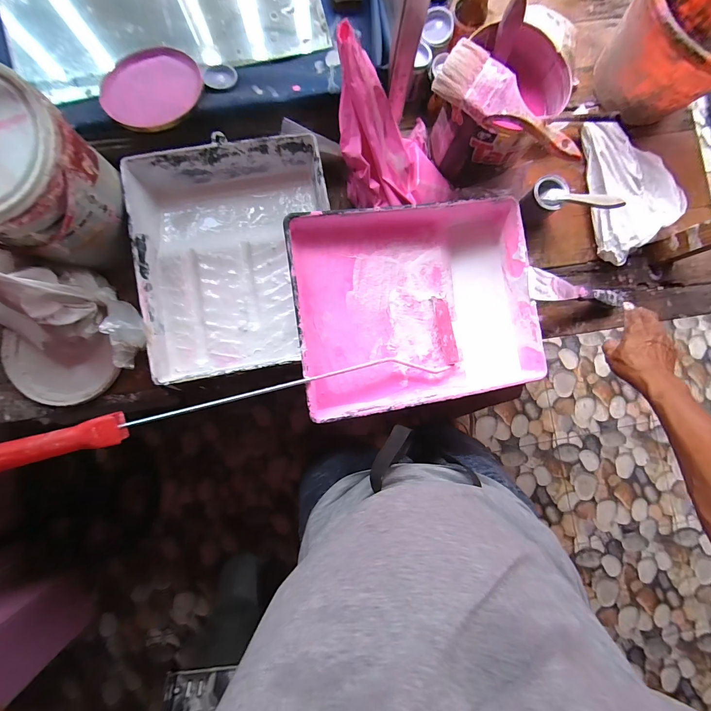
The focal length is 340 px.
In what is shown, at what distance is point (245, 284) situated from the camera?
1.778ft

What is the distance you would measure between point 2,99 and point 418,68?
549 mm

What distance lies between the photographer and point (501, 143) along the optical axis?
45.6 cm

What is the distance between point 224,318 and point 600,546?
5.329ft

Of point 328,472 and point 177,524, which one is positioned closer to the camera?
point 328,472

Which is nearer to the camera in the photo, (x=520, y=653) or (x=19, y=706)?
(x=520, y=653)

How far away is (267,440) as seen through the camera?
49.95 inches

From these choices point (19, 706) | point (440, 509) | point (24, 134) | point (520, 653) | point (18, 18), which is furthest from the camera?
point (19, 706)

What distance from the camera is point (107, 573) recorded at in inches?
49.79

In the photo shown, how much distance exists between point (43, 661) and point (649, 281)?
1841 millimetres

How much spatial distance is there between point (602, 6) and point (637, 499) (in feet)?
5.09

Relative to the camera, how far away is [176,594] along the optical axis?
1271 mm

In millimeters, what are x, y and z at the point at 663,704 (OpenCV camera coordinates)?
(179, 202, 195)

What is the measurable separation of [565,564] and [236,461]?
115.9cm

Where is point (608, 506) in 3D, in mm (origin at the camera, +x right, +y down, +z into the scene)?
(999, 596, 1330)

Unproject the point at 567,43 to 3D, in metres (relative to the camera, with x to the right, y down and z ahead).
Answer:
(0.337, -0.495, 0.535)

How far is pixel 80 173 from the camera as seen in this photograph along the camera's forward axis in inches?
16.40

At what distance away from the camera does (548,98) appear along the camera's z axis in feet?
1.56

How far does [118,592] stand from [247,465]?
686mm

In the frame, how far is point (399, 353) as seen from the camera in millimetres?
511

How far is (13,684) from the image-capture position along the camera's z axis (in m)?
0.93

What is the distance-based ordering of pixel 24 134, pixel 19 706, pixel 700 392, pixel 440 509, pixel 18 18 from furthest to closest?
pixel 700 392 → pixel 19 706 → pixel 18 18 → pixel 24 134 → pixel 440 509

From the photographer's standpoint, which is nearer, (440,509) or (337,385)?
(440,509)
